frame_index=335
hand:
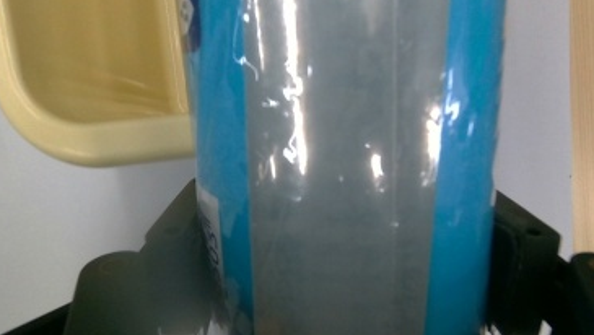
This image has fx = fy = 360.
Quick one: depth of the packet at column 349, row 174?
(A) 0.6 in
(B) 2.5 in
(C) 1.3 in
(B) 2.5 in
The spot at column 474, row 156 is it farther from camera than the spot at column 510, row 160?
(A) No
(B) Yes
(A) No
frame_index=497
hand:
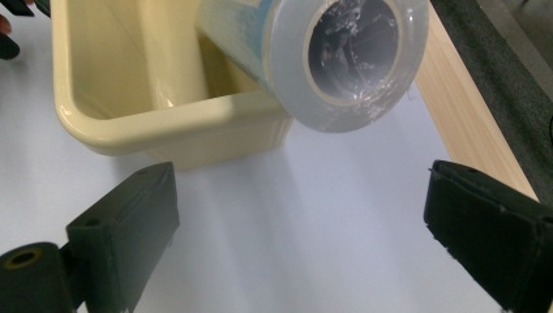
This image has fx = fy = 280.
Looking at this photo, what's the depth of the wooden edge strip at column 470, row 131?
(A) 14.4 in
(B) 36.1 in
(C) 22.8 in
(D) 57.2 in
(A) 14.4 in
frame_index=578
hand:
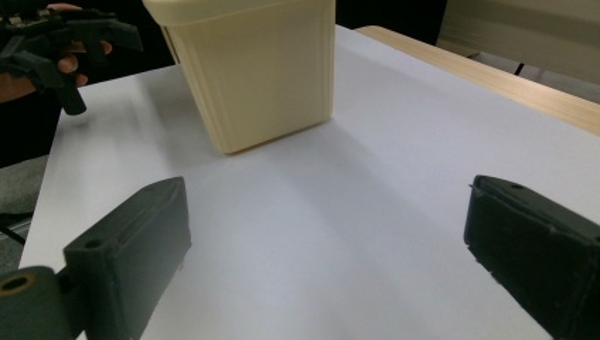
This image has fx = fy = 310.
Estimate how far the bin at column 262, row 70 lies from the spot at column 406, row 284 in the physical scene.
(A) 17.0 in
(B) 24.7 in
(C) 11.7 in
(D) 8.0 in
(D) 8.0 in
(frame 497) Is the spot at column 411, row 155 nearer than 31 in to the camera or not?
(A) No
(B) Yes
(B) Yes
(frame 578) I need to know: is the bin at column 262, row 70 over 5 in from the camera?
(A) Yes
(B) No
(A) Yes
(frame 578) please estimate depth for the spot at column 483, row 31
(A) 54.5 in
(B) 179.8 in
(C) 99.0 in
(A) 54.5 in
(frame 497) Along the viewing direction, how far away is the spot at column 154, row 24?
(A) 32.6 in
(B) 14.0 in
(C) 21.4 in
(B) 14.0 in
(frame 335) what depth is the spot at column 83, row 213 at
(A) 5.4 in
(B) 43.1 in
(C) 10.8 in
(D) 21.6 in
(C) 10.8 in
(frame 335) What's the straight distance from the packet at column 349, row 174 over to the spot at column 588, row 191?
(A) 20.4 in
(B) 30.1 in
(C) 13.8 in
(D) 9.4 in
(C) 13.8 in
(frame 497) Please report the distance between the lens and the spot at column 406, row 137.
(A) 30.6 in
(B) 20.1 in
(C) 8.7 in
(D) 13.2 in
(D) 13.2 in
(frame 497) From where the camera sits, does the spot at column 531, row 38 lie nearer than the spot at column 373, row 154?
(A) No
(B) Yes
(A) No
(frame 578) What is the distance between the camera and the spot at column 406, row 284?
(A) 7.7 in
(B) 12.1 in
(A) 7.7 in
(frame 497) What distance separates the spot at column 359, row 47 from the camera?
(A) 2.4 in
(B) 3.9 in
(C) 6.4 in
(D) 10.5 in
(B) 3.9 in
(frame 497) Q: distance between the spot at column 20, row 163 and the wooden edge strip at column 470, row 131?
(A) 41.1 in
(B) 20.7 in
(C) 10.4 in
(B) 20.7 in
